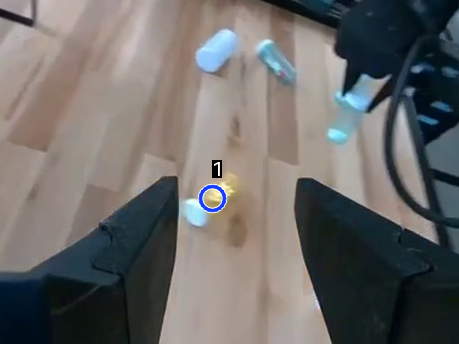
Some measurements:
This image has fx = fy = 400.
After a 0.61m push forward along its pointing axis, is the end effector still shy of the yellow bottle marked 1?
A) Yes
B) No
B
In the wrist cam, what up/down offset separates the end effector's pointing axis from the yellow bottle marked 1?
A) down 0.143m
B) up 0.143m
A
